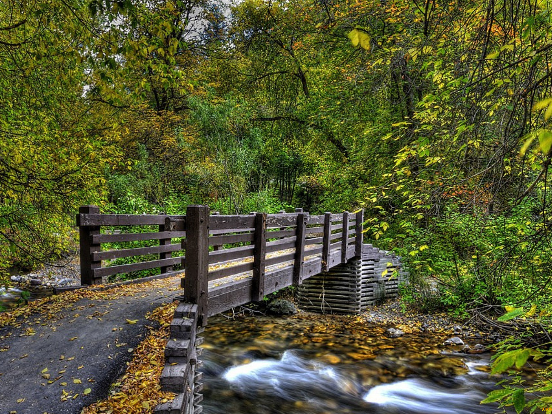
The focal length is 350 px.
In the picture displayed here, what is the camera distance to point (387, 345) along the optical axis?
8.54 meters

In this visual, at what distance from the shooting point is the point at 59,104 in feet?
24.5

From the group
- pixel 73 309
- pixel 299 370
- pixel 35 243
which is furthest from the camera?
pixel 299 370

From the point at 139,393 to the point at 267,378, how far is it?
4.58 meters

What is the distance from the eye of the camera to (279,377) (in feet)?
23.9

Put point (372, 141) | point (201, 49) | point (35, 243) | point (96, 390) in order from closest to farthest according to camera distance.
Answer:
point (96, 390)
point (35, 243)
point (372, 141)
point (201, 49)

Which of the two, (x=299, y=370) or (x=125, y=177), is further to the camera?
(x=125, y=177)

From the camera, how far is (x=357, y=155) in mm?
13110

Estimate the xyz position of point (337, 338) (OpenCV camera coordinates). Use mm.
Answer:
(1577, 3389, 9010)

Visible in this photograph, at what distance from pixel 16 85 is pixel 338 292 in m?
9.68

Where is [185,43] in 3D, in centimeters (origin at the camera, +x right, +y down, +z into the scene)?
(-177, -317, 666)

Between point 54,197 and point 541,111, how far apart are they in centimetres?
656

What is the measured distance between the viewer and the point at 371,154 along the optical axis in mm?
6182

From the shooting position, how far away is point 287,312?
10.8 metres

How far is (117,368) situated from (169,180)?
12362mm

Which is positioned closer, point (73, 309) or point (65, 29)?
point (65, 29)

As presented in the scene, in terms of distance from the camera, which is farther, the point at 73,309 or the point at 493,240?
the point at 493,240

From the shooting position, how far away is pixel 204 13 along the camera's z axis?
18.2 m

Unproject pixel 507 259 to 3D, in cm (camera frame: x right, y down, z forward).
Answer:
(150, 34, 232)

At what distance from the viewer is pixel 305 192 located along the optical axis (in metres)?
22.1

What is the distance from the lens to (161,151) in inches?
650

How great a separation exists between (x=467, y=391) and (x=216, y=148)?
1019cm

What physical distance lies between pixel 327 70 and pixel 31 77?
1119cm
